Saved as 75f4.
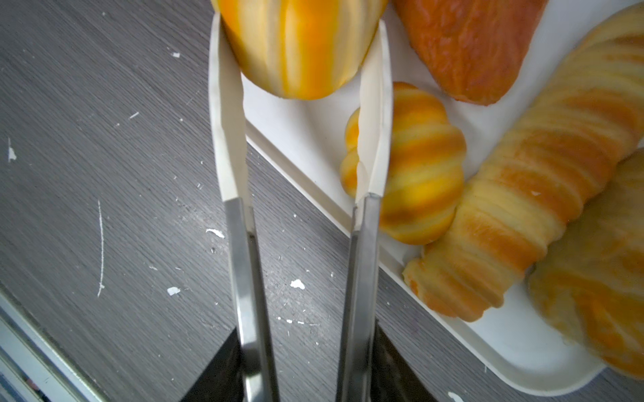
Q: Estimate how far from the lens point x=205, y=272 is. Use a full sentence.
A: Point x=205, y=272 has a depth from the camera of 18.3 centimeters.
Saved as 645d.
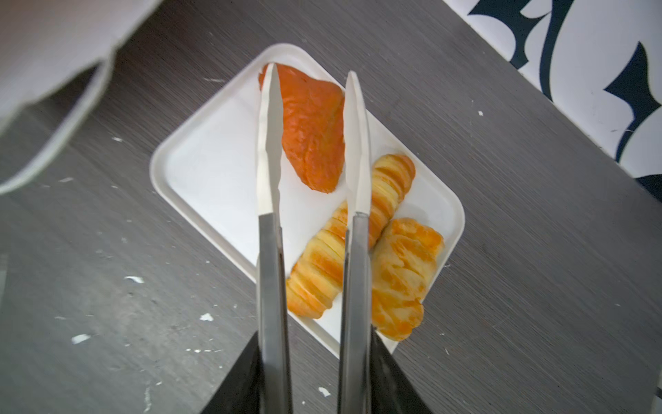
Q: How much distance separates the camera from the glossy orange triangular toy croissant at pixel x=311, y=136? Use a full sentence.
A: The estimated depth of the glossy orange triangular toy croissant at pixel x=311, y=136 from the camera is 22.9 centimeters.
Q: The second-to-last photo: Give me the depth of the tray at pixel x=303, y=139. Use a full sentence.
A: The tray at pixel x=303, y=139 is at a depth of 16.5 centimeters.
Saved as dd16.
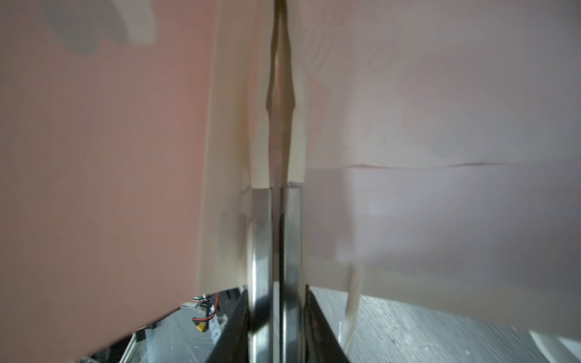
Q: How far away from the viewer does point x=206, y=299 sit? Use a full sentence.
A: Point x=206, y=299 is at a depth of 35.9 centimeters.
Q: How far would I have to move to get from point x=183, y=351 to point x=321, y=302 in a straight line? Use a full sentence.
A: Point x=183, y=351 and point x=321, y=302 are 38.5 centimeters apart.
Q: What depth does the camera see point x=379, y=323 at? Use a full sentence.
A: Point x=379, y=323 lies at roughly 18.8 centimeters from the camera.
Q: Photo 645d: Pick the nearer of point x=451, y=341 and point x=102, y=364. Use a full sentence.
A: In the comparison between point x=451, y=341 and point x=102, y=364, the closer to the camera is point x=102, y=364.
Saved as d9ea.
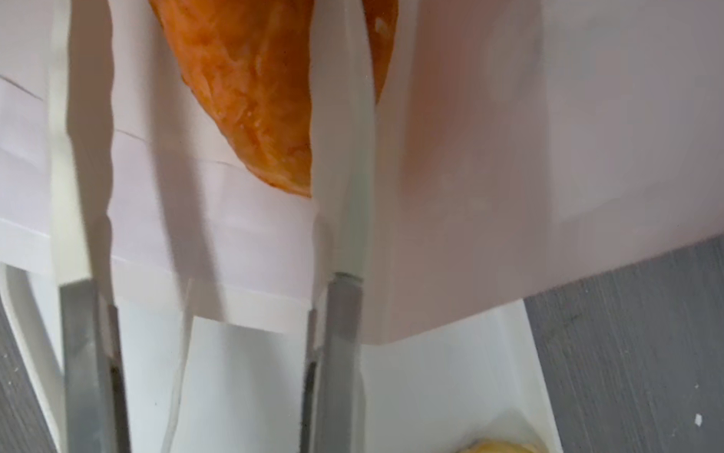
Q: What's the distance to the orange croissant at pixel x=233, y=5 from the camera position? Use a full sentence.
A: Measured from the camera, the orange croissant at pixel x=233, y=5 is 13.1 centimeters away.
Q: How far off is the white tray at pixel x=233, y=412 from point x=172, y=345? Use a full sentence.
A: A straight line from point x=172, y=345 to the white tray at pixel x=233, y=412 would be 3.8 centimeters long.
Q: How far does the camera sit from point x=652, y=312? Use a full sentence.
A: The depth of point x=652, y=312 is 37.0 centimeters.
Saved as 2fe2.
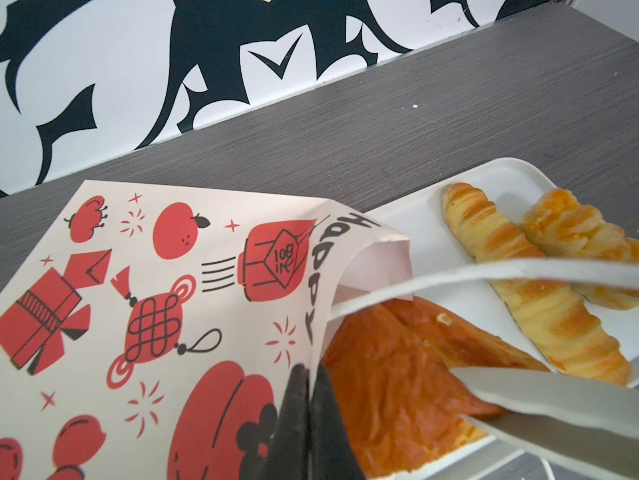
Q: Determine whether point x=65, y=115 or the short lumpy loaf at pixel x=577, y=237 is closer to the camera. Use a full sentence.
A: In the comparison between point x=65, y=115 and the short lumpy loaf at pixel x=577, y=237, the closer to the camera is the short lumpy loaf at pixel x=577, y=237.
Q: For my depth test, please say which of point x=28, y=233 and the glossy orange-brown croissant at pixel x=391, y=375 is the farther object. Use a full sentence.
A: Of point x=28, y=233 and the glossy orange-brown croissant at pixel x=391, y=375, the more remote from the camera is point x=28, y=233.
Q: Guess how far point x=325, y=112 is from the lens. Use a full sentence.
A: The distance between the camera and point x=325, y=112 comes out to 39.9 centimeters.
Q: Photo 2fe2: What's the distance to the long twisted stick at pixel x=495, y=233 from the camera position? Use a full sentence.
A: The range from the camera to the long twisted stick at pixel x=495, y=233 is 26.9 centimeters.
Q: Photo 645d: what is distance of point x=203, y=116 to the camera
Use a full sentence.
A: The distance between the lens and point x=203, y=116 is 25.1 centimeters.
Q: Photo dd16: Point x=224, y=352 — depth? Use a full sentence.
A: Looking through the camera, point x=224, y=352 is about 6.0 centimeters away.
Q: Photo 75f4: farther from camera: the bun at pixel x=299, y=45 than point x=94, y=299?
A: no
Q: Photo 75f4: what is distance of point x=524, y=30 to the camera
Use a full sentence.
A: Looking through the camera, point x=524, y=30 is about 12.1 centimeters away.
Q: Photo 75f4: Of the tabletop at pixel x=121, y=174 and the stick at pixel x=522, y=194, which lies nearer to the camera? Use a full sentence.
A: Of the two, the tabletop at pixel x=121, y=174 and the stick at pixel x=522, y=194, the one nearest the camera is the stick.
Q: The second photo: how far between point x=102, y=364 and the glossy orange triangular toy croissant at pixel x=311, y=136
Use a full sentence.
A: As the crow flies, point x=102, y=364 to the glossy orange triangular toy croissant at pixel x=311, y=136 is 27.1 centimeters.
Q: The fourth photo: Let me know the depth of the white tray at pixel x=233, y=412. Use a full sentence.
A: The white tray at pixel x=233, y=412 sits 20.2 centimeters from the camera.
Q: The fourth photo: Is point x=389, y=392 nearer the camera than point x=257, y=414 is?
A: no
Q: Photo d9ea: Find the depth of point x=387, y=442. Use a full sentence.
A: The camera is separated from point x=387, y=442 by 24.7 centimeters.
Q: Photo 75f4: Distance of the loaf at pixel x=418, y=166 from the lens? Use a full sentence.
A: The camera is separated from the loaf at pixel x=418, y=166 by 10.9 centimeters.
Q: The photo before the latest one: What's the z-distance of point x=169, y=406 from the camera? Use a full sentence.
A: Point x=169, y=406 has a depth from the camera of 18.7 centimeters.
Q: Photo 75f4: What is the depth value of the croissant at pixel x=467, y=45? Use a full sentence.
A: The distance from the camera to the croissant at pixel x=467, y=45 is 11.9 centimeters.
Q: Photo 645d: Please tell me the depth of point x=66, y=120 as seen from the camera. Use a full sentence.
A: The photo places point x=66, y=120 at a depth of 23.3 centimeters.
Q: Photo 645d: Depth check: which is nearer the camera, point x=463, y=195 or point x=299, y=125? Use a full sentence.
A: Between point x=463, y=195 and point x=299, y=125, the one closer to the camera is point x=299, y=125.
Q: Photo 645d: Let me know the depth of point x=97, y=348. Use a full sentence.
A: The photo places point x=97, y=348 at a depth of 20.8 centimeters.
